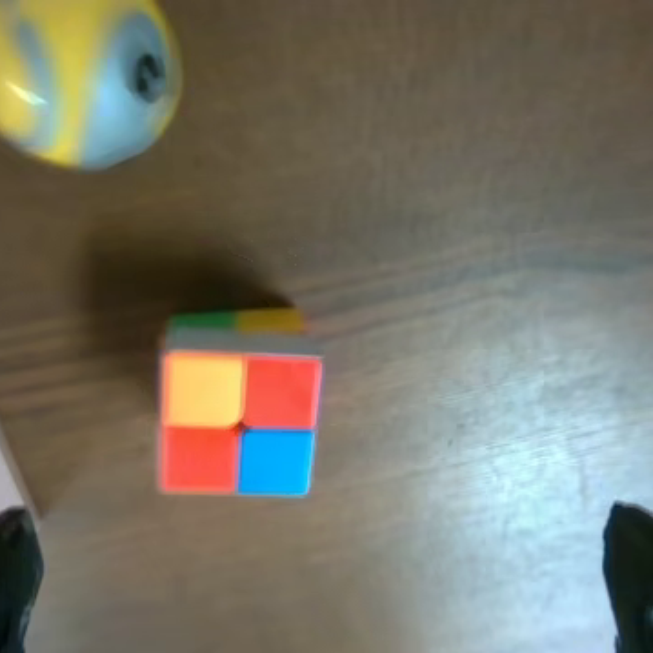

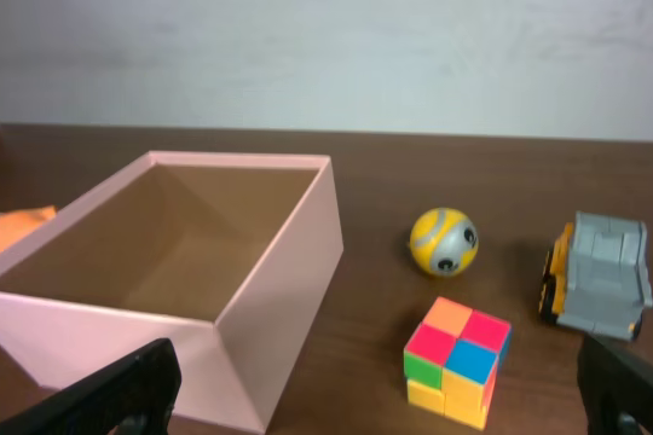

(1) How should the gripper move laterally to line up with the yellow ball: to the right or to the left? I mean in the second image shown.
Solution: right
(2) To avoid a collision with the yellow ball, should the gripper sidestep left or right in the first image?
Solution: right
